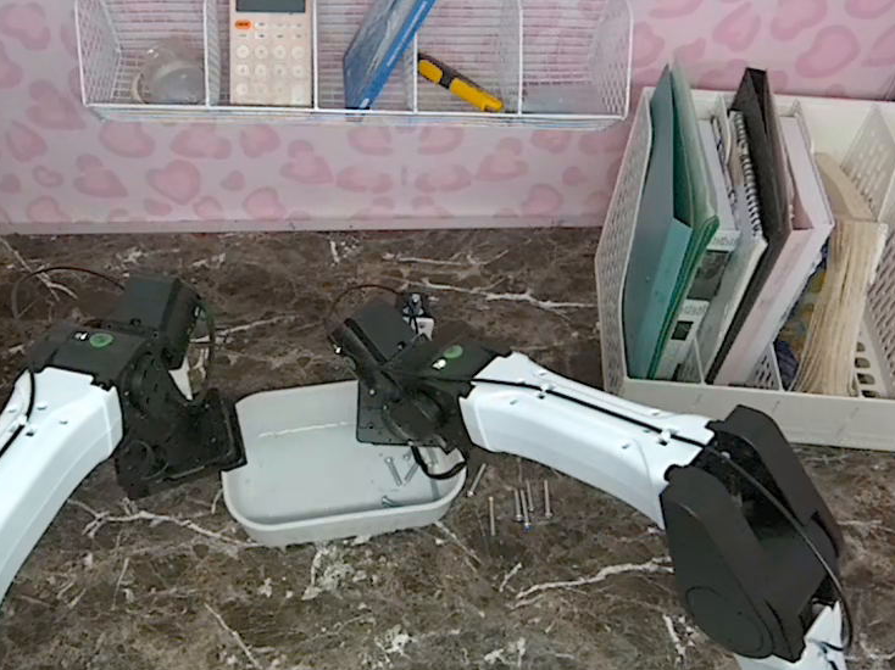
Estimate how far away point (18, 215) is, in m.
1.26
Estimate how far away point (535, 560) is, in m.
0.93
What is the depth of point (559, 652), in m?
0.87
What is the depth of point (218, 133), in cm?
116.6
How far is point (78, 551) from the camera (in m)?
0.94
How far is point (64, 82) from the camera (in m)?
1.10
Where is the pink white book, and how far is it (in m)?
(806, 243), 0.810 m
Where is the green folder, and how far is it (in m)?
(668, 238), 0.816 m
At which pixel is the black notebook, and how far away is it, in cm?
(754, 104), 90.8 cm
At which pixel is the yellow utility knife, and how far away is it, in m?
(435, 70), 1.001 m
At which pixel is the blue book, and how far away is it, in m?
(387, 46), 0.912 m
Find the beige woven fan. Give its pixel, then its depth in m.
(843, 305), 0.927 m
